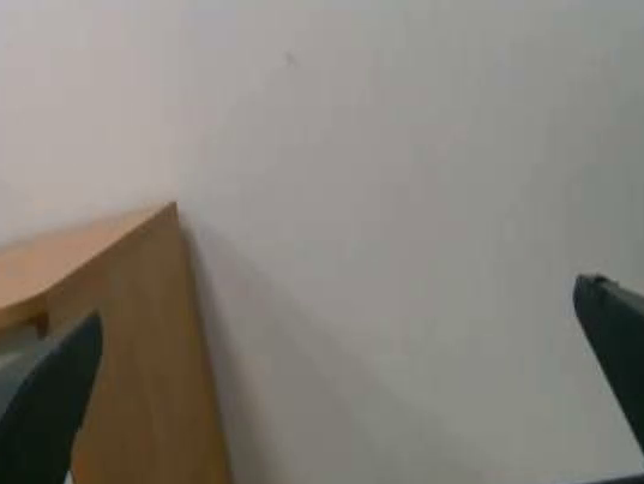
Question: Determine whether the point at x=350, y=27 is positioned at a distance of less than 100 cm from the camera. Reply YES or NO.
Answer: YES

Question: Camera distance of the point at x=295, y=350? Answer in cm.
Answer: 80.0

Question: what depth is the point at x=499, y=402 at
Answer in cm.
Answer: 78.9

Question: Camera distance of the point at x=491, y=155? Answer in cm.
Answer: 73.5

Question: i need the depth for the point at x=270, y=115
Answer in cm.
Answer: 75.0

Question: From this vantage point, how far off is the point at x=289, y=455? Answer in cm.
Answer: 82.9

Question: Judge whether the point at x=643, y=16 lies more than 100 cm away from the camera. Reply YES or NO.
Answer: NO

